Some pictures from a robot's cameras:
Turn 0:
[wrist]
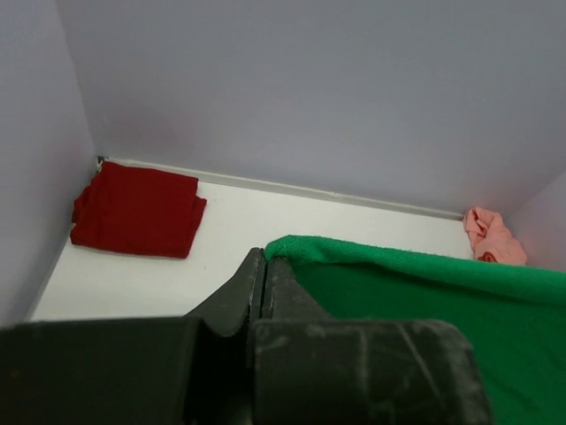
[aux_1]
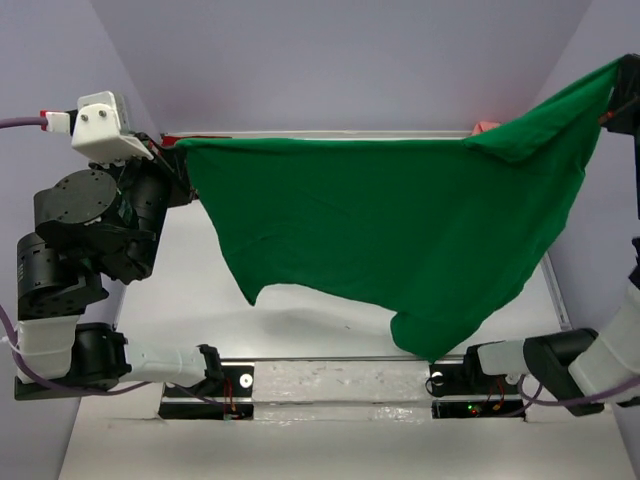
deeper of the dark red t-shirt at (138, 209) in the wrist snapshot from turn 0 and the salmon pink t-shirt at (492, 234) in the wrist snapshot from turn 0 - the salmon pink t-shirt
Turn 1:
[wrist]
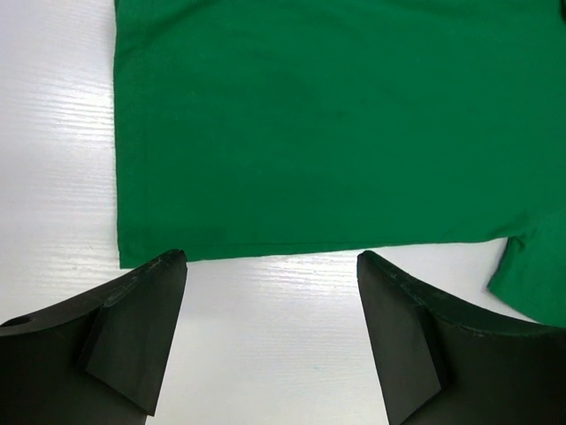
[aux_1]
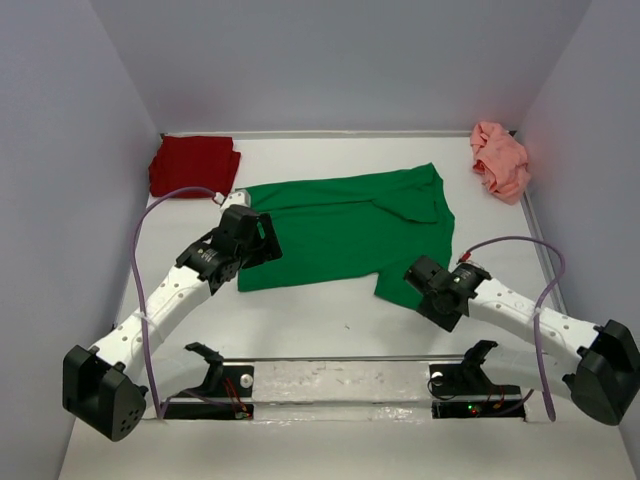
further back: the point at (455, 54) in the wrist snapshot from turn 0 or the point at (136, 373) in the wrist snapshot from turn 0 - the point at (455, 54) in the wrist snapshot from turn 0
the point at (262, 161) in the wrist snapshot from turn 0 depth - 0.874 m
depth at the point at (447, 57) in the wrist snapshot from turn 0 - 0.664 m
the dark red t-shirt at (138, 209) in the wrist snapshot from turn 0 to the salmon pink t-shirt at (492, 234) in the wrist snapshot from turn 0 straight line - 0.898 m
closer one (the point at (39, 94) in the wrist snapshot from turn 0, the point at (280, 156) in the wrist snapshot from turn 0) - the point at (39, 94) in the wrist snapshot from turn 0
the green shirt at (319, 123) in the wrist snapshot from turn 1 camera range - 0.280 m
